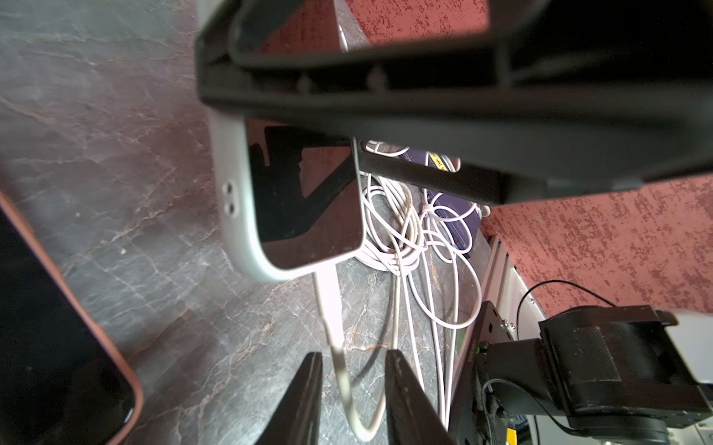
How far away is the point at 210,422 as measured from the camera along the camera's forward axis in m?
0.121

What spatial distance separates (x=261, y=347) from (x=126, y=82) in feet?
0.578

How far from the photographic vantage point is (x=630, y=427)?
0.560ft

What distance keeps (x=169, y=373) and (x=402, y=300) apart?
187 millimetres

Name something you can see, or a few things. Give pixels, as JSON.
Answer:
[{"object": "charging cable", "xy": [330, 307]}]

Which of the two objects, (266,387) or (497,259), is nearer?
(266,387)

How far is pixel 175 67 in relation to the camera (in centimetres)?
18.5

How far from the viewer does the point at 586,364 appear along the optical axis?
0.640ft

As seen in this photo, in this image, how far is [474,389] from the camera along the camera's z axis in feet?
0.830

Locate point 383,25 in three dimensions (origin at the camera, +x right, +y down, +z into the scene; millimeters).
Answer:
(64, -389, 531)

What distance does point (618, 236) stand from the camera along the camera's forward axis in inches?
16.85

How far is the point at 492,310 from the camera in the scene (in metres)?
0.349

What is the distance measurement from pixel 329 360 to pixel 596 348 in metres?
0.210

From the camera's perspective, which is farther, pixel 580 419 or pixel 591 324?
pixel 591 324

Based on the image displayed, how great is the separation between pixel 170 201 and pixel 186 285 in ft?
0.156

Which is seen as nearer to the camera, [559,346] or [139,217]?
[139,217]

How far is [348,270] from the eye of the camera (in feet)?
0.716

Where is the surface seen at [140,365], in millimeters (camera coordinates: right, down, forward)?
(-96, 61, 113)
